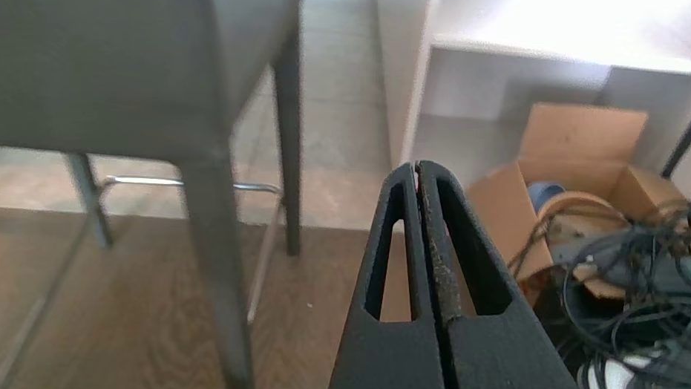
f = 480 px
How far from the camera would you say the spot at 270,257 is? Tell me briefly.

Its depth is about 99.7 cm.

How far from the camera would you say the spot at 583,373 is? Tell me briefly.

Its depth is about 53.9 cm.

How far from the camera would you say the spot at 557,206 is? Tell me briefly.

Its depth is about 89.4 cm.

